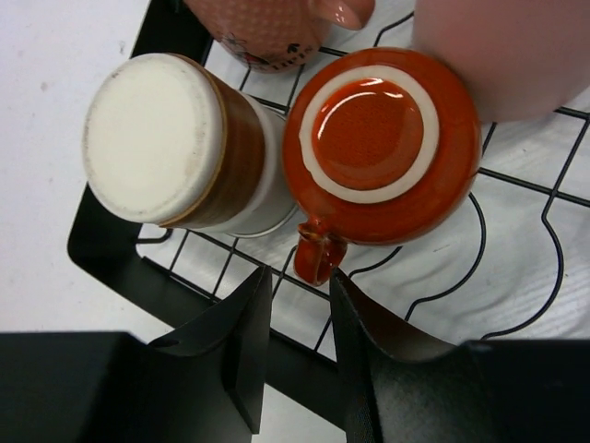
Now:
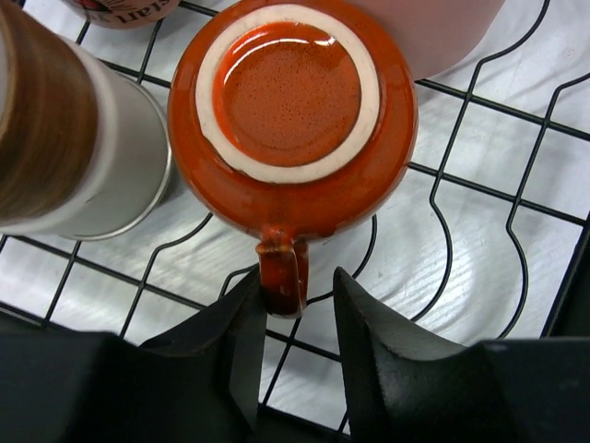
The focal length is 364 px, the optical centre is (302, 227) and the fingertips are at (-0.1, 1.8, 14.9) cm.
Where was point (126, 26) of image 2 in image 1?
[278, 71]
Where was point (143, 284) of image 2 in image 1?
[282, 274]
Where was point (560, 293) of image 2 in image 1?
out of view
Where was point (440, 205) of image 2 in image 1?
[553, 221]
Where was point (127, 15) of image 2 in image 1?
[280, 64]
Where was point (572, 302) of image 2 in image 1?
out of view
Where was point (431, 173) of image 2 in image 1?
[545, 191]
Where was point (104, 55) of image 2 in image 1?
[258, 92]
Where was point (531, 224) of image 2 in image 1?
out of view
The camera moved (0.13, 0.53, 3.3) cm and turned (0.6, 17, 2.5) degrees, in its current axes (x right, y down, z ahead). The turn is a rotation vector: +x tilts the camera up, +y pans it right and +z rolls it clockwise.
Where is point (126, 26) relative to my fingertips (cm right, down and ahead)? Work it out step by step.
Same point in image 1: (278, 71)
Lens distortion: small
Without the rotation = (278, 71) rotated by (-0.6, -17, -2.5) degrees = (157, 69)
Disparity in y = 69 − 26 = 43 px
Pixels from centre = 69 − 227 = -158 px
Depth = (focal length × move down − pixels from centre × move ahead) ÷ disparity = (364 × 0.53 − (-158) × 3.3) ÷ 43 = (192.92 − (-521.4)) ÷ 43 = 714.32 ÷ 43 = 16.6 cm
Right of the camera ≈ -8.1 cm
Down from the camera ≈ -9.3 cm
From the fingertips = (right, down, depth) − fingertips = (-8.1, -9.3, 16.6) − (-0.1, 1.8, 14.9) = (-8.0, -11.1, 1.7) cm
Is that point where the fingertips would close? no
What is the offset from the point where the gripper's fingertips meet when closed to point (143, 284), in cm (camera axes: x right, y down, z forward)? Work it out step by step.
Same point in image 1: (282, 274)
Lens distortion: small
Without the rotation = (282, 274) rotated by (-0.6, -17, -2.5) degrees = (171, 284)
Disparity in x = 171 − 143 = 28 px
Pixels from centre = 171 − 302 = -131 px
Depth = (focal length × move right − pixels from centre × move ahead) ÷ disparity = (364 × 0.13 − (-131) × 3.3) ÷ 28 = (47.32 − (-432.3)) ÷ 28 = 479.62 ÷ 28 = 17.1 cm
Right of the camera = (x − centre x) × depth ÷ focal length = (143 − 302) × 17.1 ÷ 364 = -7.5 cm
Down from the camera = (y − centre y) × depth ÷ focal length = (284 − 227) × 17.1 ÷ 364 = 2.7 cm
From the fingertips = (right, down, depth) − fingertips = (-7.5, 2.7, 17.1) − (-0.1, 1.8, 14.9) = (-7.4, 0.9, 2.2) cm
Is that point where the fingertips would close? no
